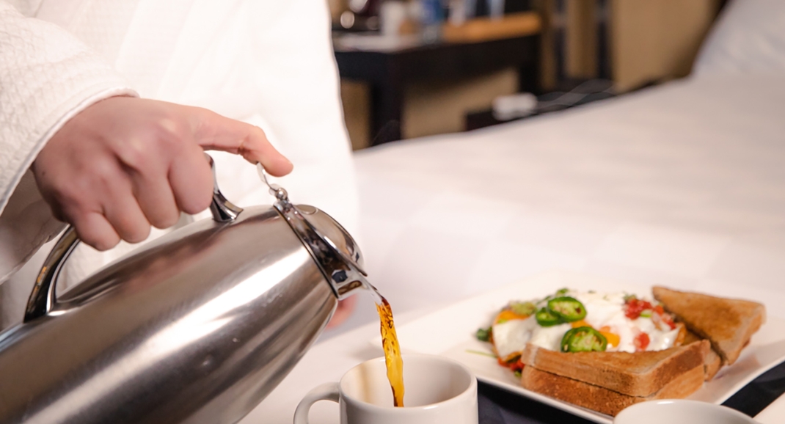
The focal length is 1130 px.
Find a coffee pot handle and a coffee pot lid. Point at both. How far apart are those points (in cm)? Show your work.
Coffee pot handle: pixel (71, 241), depth ≈ 60.5 cm
Coffee pot lid: pixel (323, 241), depth ≈ 62.9 cm
Difference across the image ≈ 13.3 cm
Depth difference = 62.9 - 60.5 = 2.4 cm
Straight-line distance = √(difference across the image² + depth difference²) = √(13.3² + 2.4²) = 13.5 cm
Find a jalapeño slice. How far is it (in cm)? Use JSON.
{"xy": [583, 340], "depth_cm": 75.5}
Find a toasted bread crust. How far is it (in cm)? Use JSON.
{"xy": [620, 367], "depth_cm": 70.2}
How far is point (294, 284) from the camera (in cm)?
62.9
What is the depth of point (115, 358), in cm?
58.8
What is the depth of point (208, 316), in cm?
60.8
